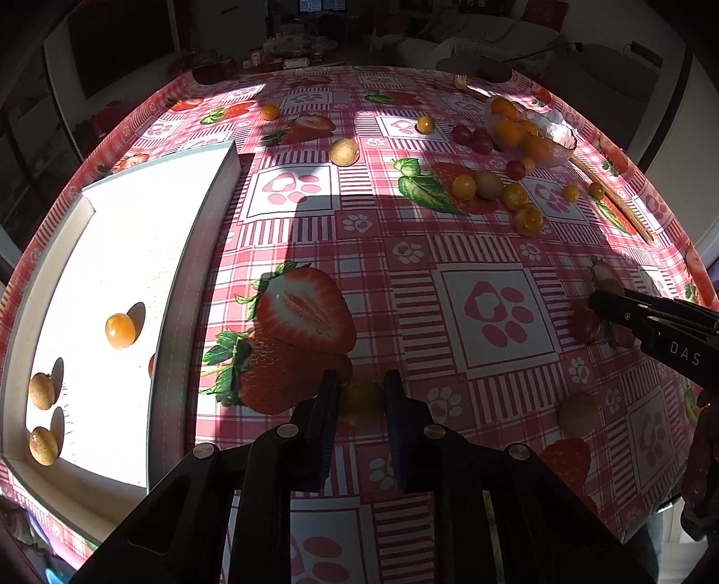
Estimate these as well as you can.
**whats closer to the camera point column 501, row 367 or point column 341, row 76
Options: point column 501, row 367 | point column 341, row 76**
point column 501, row 367

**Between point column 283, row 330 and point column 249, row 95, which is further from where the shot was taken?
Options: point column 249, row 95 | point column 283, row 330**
point column 249, row 95

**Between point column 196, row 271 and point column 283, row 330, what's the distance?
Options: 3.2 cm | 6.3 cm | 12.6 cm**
6.3 cm

